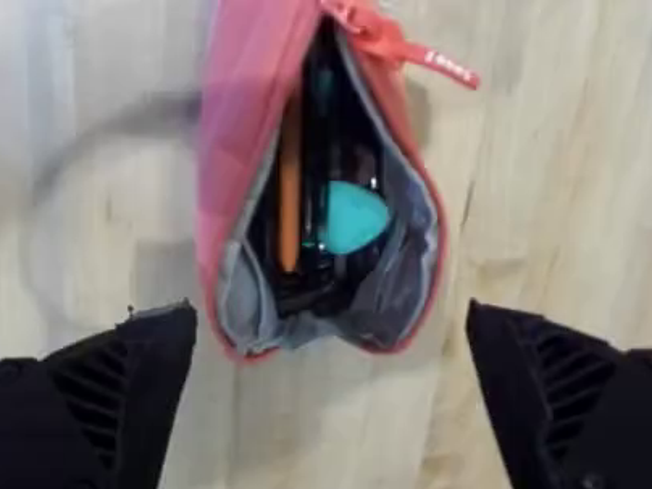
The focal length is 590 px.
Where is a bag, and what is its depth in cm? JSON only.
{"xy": [305, 128], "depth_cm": 29.9}
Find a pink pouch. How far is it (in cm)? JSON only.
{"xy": [262, 34], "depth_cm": 23.7}
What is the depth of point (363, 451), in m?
0.410
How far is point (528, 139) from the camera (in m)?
0.353
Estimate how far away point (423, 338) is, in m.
0.386
